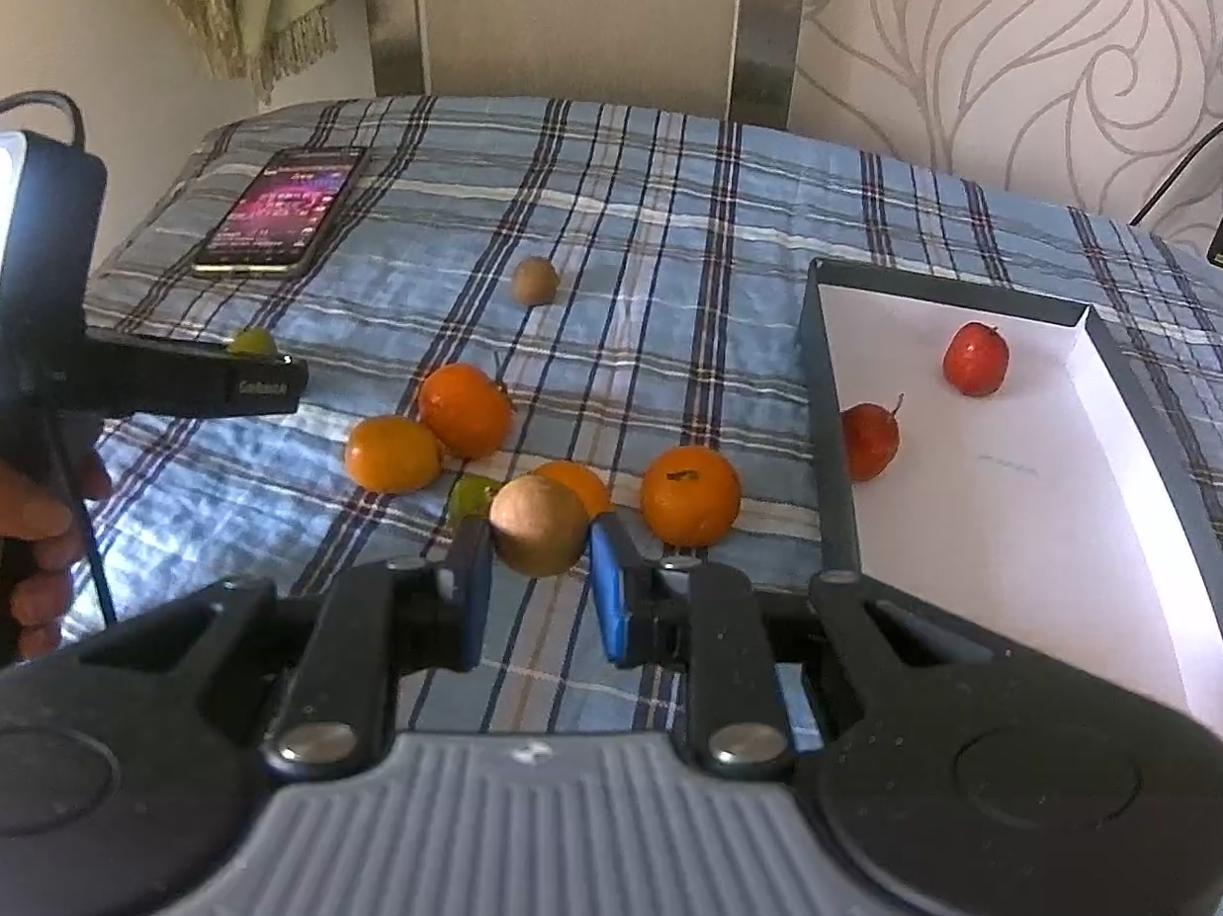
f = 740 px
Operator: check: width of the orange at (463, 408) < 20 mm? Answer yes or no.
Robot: No
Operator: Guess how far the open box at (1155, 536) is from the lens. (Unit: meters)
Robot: Roughly 0.230 m
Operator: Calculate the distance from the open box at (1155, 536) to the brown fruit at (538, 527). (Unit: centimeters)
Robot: Roughly 29.4 cm
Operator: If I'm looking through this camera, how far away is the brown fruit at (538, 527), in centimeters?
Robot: Roughly 13.2 cm
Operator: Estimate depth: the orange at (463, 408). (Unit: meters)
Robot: Roughly 0.287 m
